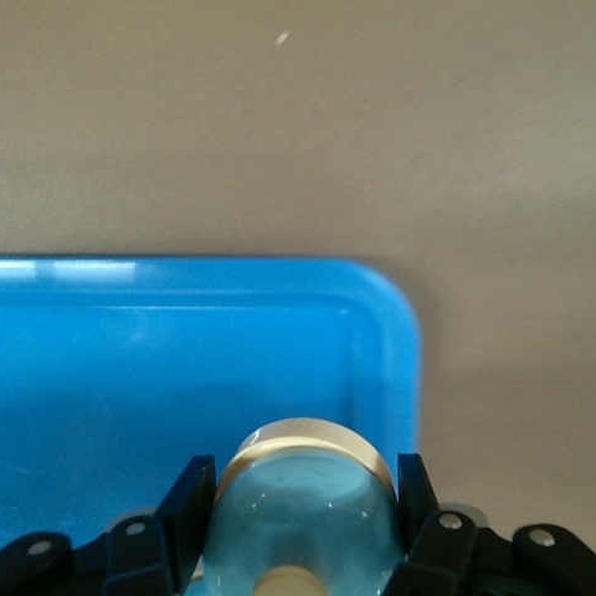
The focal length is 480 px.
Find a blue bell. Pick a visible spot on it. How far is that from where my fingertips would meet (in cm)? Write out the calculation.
Where the fingertips would meet: pixel (305, 474), depth ~ 16.4 cm
Blue bell: pixel (303, 515), depth ~ 12.7 cm
Forward = object depth - fingertip depth = 12.7 - 16.4 = -3.7 cm
Right of the fingertips ~ 0.2 cm
Down from the fingertips ~ -0.2 cm
Distance = sqrt(forward**2 + right**2 + down**2) = sqrt((-3.7)**2 + 0.2**2 + (-0.2)**2) = 3.7 cm
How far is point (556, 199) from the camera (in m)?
0.217
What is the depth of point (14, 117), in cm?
20.9
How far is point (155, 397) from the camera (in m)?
0.227
